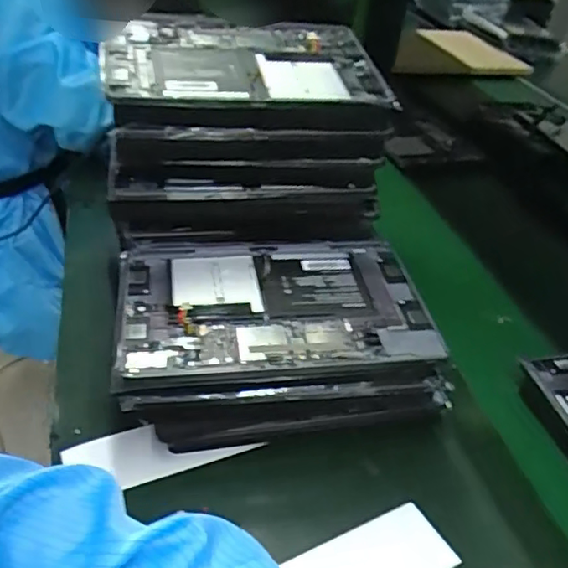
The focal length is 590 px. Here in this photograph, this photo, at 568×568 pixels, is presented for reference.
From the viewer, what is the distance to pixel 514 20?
169.5 cm

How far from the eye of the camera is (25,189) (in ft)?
3.169

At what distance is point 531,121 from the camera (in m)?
1.146

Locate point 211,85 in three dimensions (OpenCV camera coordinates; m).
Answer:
(-0.063, -0.171, 0.522)

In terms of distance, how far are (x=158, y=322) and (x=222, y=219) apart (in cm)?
14.6

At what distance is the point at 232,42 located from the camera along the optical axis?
59.7 centimetres

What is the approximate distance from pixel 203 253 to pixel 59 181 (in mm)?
553

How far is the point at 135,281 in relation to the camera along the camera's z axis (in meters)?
0.514

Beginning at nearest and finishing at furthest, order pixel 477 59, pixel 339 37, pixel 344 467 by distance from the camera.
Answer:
pixel 344 467 → pixel 339 37 → pixel 477 59

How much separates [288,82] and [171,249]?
188mm

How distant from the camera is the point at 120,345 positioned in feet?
1.486

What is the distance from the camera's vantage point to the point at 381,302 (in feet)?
1.710

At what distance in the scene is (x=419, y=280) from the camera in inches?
26.15

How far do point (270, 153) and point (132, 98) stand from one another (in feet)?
0.423

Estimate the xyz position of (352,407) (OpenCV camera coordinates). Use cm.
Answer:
(5.8, 10.5, 49.7)

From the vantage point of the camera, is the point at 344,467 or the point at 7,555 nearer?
the point at 7,555

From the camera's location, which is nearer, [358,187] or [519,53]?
[358,187]

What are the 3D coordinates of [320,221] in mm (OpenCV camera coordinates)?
(36, -62, 597)

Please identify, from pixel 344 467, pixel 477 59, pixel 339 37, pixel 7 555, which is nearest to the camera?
pixel 7 555

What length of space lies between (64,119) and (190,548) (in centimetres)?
68.8

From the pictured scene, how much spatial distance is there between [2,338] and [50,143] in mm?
393

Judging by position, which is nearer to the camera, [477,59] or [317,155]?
[317,155]

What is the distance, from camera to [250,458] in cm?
50.2
